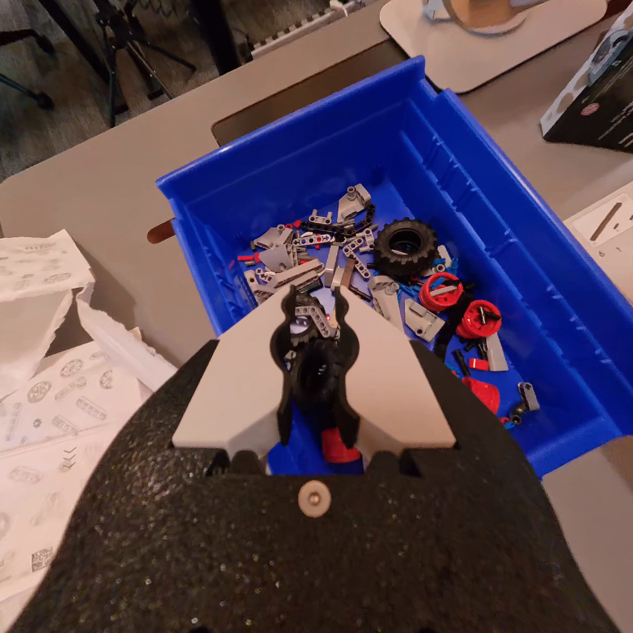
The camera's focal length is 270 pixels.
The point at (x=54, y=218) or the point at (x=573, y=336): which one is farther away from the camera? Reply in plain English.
The point at (x=54, y=218) is further.
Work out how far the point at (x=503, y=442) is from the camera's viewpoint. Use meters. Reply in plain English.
Looks like 0.064 meters.
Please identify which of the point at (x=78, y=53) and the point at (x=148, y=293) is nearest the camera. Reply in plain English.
The point at (x=148, y=293) is closest.
